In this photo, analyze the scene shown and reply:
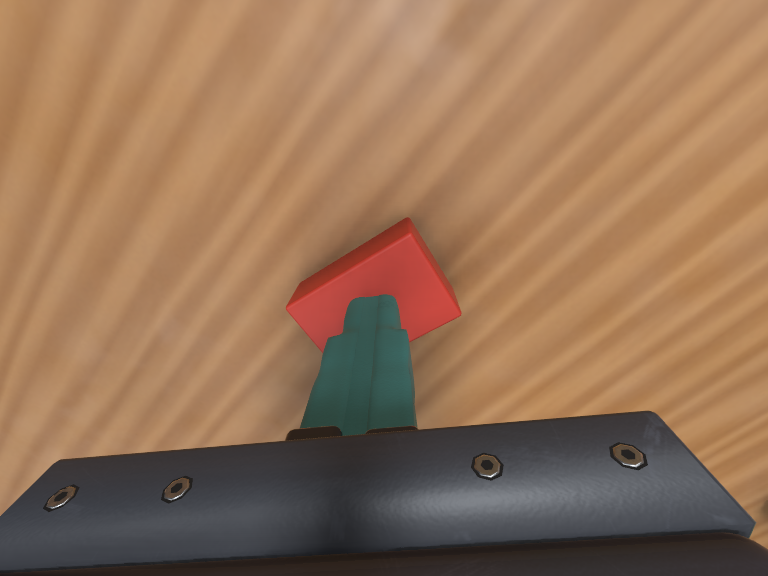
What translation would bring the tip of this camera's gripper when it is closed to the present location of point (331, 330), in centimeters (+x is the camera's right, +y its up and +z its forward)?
(-2.5, -1.1, 4.5)

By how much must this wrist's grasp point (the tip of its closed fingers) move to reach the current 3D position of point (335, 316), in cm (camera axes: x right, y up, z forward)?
(-2.3, -0.3, 4.1)

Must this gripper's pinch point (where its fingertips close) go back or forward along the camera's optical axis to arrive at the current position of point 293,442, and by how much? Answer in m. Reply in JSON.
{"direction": "back", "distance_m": 0.088}

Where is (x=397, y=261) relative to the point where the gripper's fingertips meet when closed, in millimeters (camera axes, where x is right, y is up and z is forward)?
(10, 25, 27)

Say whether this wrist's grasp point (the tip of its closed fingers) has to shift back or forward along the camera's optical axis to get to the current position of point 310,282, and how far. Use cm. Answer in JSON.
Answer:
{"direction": "forward", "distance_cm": 5.3}

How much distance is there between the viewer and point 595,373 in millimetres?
247

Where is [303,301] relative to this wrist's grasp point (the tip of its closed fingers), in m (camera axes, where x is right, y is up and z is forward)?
(-0.039, 0.005, 0.037)

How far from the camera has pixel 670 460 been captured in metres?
0.052

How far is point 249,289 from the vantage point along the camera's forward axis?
0.739ft

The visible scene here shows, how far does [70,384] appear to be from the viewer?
262mm

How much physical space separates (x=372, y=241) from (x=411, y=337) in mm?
58

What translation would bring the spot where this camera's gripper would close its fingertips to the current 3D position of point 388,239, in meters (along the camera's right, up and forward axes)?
(0.006, 0.037, 0.032)

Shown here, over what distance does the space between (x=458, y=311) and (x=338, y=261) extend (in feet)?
0.243

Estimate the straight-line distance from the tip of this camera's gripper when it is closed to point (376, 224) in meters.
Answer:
0.072

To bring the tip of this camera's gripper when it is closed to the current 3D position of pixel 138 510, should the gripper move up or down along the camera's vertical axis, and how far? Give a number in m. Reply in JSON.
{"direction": "down", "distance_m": 0.023}

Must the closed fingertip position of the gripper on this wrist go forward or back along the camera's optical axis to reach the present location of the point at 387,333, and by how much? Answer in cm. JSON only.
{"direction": "back", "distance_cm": 3.5}

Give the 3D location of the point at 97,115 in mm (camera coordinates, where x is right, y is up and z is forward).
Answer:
(-149, 89, 185)

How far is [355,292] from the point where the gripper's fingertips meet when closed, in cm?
3.8

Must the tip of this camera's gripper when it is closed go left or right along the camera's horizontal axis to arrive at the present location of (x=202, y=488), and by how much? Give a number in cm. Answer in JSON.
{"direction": "left", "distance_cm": 2.6}

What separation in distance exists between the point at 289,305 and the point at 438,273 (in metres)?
0.081
